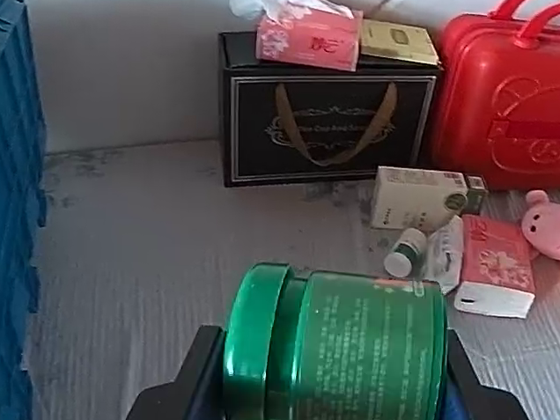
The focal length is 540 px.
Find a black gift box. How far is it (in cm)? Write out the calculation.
Location: (323, 128)
Edges: (220, 110), (431, 105)
Apparent size = √((431 − 220)² + (110 − 105)²) = 211 px
Actual size ≈ 27.5 cm
Depth = focal length × actual size / apparent size = 540 × 27.5 / 211 = 70.4 cm
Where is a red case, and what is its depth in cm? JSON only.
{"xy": [536, 110], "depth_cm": 66.9}
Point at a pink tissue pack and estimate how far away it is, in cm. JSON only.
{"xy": [499, 268], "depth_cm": 59.2}
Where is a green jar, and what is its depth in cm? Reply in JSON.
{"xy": [341, 357], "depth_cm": 9.9}
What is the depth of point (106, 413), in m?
0.47
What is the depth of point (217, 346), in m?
0.11
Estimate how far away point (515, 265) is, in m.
0.60
